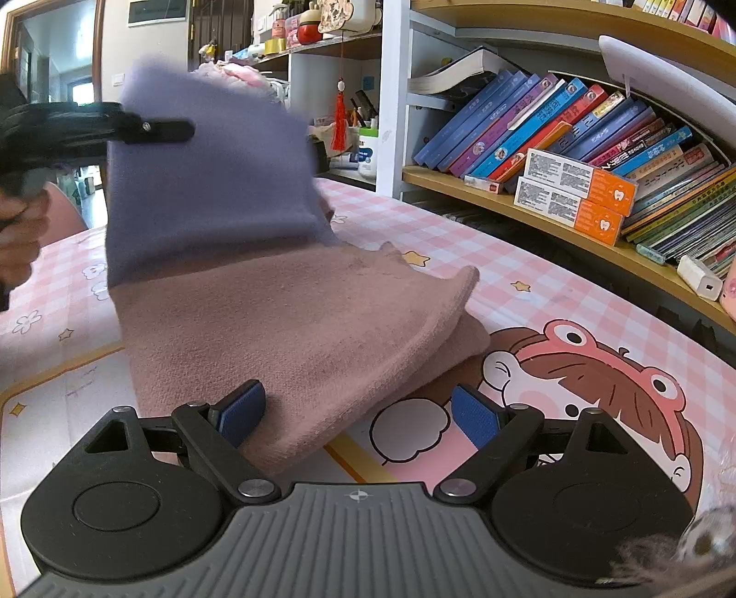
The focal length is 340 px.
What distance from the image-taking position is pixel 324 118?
81.8 cm

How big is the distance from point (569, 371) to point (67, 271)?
506mm

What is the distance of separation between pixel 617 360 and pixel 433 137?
1.507 ft

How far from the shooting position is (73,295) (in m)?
0.26

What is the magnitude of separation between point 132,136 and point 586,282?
426mm

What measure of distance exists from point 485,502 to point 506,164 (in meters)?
0.50

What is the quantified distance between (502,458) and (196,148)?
0.769 ft

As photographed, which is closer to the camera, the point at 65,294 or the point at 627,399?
the point at 627,399

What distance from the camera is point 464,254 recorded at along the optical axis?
352 mm

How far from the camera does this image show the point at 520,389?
0.19 m

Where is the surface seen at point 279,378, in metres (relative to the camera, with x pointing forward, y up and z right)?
(0.137, -0.030, -0.031)

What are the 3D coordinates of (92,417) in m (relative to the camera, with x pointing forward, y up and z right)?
(0.148, -0.064, -0.153)

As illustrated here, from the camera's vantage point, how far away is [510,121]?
40.6 cm

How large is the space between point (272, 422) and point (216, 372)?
34 mm

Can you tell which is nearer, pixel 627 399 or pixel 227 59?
pixel 627 399

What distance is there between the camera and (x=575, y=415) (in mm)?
168

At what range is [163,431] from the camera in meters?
0.08

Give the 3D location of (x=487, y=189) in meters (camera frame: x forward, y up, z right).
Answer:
(0.451, 0.169, 0.190)

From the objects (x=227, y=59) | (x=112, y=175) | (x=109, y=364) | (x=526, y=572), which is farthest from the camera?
(x=227, y=59)

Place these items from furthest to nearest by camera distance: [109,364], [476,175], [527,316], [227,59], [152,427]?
[227,59] → [476,175] → [527,316] → [109,364] → [152,427]

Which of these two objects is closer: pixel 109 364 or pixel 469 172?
pixel 109 364

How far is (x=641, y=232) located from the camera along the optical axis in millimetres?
312

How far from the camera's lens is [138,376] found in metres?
0.13
